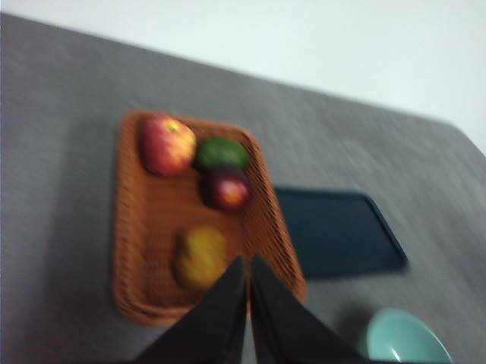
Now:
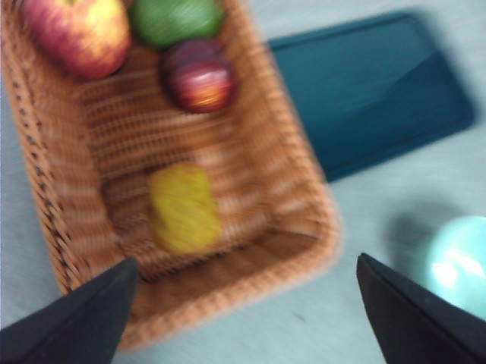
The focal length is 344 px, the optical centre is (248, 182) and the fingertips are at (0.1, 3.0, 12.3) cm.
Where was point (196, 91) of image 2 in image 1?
[225, 192]
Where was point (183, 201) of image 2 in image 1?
[207, 244]
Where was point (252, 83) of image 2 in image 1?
[260, 195]
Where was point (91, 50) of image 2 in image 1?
[173, 156]
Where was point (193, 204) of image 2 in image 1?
[213, 247]
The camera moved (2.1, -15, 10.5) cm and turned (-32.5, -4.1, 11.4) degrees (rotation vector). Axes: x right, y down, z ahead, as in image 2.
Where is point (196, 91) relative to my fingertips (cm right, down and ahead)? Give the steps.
Same point in image 1: (225, 192)
Lens distortion: small
With the camera's turn undone = (225, 192) rotated by (32.5, 4.1, -11.4) degrees = (229, -19)
Shift in y = -19 − 91 = -110 px
Pixels from centre = -19 − 182 = -201 px
Depth = (focal length × move down − pixels from centre × move ahead) ÷ shift = (344 × (-15) − (-201) × 10.5) ÷ (-110) = (-5160 − (-2110.5)) ÷ (-110) = -3049.5 ÷ (-110) = 27.7 cm
Right of the camera = (x − centre x) × depth ÷ focal length = (196 − 248) × 27.7 ÷ 344 = -4.2 cm
Down from the camera = (y − centre y) × depth ÷ focal length = (91 − 182) × 27.7 ÷ 344 = -7.3 cm
Offset = (right, down, depth) − fingertips = (-4.2, -7.3, 27.7) − (0.1, 3.0, 12.3) = (-4.3, -10.3, 15.4) cm
Between the fingers? no
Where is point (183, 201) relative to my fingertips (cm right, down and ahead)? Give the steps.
Same point in image 1: (207, 244)
Lens distortion: small
With the camera's turn undone = (207, 244) rotated by (32.5, 4.1, -11.4) degrees = (224, 48)
Shift in y = 48 − 201 = -153 px
Pixels from centre = 48 − 182 = -134 px
Depth = (focal length × move down − pixels from centre × move ahead) ÷ shift = (344 × (-15) − (-134) × 10.5) ÷ (-153) = (-5160 − (-1407)) ÷ (-153) = -3753 ÷ (-153) = 24.5 cm
Right of the camera = (x − centre x) × depth ÷ focal length = (183 − 248) × 24.5 ÷ 344 = -4.6 cm
Down from the camera = (y − centre y) × depth ÷ focal length = (201 − 182) × 24.5 ÷ 344 = 1.4 cm
Offset = (right, down, depth) − fingertips = (-4.6, 1.4, 24.5) − (0.1, 3.0, 12.3) = (-4.7, -1.6, 12.2) cm
Between the fingers? no
